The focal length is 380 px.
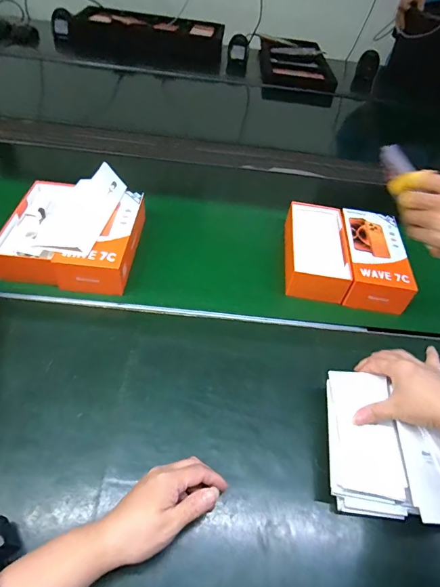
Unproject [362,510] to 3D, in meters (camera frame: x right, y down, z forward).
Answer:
(0.149, 0.226, 0.394)

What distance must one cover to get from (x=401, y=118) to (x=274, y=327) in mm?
1349

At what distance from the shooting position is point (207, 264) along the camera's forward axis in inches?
25.21

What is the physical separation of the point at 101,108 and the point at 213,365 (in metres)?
1.17

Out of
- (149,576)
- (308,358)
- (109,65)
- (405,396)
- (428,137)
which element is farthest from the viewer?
(428,137)

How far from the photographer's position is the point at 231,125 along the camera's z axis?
1.38 m

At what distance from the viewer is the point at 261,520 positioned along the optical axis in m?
0.39

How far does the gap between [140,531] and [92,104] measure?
136.4cm

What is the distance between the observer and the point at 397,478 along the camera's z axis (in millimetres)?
386

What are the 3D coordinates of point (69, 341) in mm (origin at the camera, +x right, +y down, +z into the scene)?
(-186, 59, 465)

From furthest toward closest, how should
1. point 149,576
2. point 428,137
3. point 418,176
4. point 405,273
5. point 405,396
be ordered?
point 428,137, point 405,273, point 418,176, point 405,396, point 149,576

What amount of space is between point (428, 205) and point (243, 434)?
0.33 m

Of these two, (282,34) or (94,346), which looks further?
(282,34)

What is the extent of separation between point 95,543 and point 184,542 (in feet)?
0.32

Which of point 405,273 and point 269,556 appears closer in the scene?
point 269,556

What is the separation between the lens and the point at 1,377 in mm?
436

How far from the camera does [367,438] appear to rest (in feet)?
1.34

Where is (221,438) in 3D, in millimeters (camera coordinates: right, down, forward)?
(2, 168, 437)

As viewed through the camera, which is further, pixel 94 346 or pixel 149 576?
pixel 94 346

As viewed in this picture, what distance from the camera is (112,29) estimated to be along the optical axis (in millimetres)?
1240

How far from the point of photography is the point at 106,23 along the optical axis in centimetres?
122.7

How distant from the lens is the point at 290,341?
0.52m

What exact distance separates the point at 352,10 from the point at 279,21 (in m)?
0.24
